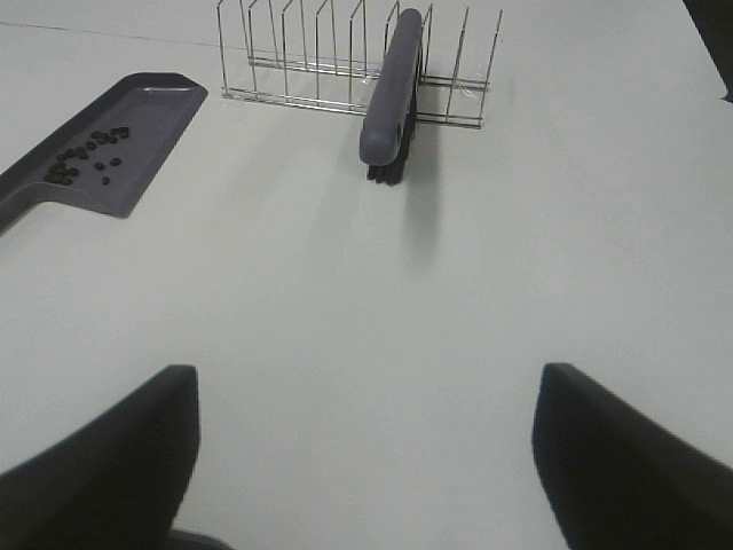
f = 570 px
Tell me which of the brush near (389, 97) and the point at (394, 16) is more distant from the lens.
the point at (394, 16)

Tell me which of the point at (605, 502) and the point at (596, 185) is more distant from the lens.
the point at (596, 185)

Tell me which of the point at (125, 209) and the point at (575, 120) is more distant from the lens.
the point at (575, 120)

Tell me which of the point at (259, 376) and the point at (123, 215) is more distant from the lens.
the point at (123, 215)

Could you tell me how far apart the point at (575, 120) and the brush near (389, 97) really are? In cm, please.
approximately 29.1 centimeters

